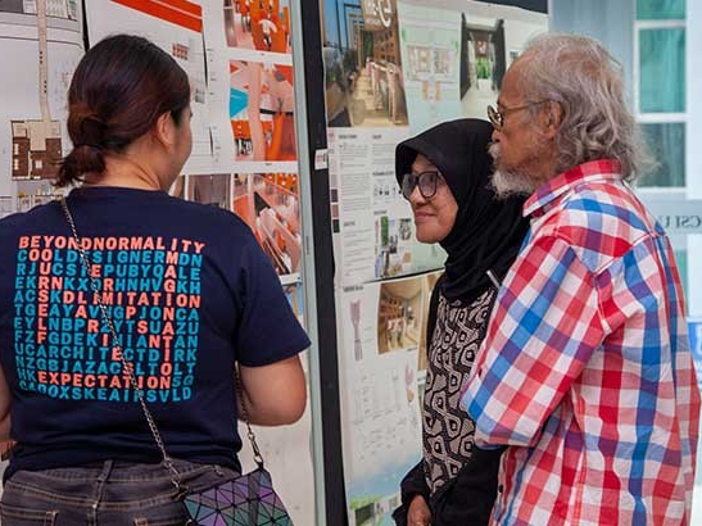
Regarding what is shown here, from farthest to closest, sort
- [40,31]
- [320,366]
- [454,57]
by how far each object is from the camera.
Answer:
[454,57]
[320,366]
[40,31]

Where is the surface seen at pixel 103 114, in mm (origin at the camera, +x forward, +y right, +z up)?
(2041, -363, 217)

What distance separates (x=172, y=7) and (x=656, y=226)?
1.42 meters

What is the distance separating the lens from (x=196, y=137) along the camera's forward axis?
330 centimetres

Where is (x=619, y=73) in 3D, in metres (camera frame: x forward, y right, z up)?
(2.40, 0.47, 0.33)

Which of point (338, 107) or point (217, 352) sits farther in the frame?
point (338, 107)

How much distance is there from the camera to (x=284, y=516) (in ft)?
7.14

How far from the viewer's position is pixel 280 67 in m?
3.66

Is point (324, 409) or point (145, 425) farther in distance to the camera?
point (324, 409)

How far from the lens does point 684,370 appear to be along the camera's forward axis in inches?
90.4

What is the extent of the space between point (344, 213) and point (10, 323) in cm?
189

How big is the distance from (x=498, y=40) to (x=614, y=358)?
2856 mm

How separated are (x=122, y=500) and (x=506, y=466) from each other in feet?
2.24

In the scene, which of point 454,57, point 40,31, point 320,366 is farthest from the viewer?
point 454,57

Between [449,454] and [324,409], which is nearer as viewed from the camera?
[449,454]

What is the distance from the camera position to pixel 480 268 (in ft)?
9.06

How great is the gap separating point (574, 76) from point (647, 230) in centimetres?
30

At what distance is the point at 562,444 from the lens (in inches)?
87.4

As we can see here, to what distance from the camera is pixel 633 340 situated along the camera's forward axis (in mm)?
2172

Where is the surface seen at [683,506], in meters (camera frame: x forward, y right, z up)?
(2.29, 0.55, -0.40)

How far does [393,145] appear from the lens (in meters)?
4.08

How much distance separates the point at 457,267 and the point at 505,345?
62 centimetres

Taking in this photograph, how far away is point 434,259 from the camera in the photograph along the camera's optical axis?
4.38 metres
